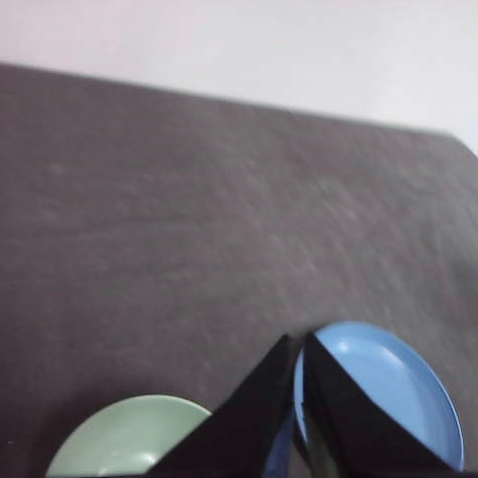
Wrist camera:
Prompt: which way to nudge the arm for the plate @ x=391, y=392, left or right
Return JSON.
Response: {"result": "right"}

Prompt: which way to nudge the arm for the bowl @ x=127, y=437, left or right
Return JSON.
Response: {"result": "left"}

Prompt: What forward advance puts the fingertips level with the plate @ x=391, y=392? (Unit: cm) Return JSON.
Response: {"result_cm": 31.4}

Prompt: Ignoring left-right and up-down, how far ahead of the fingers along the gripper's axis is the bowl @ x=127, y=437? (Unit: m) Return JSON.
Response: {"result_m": 0.169}

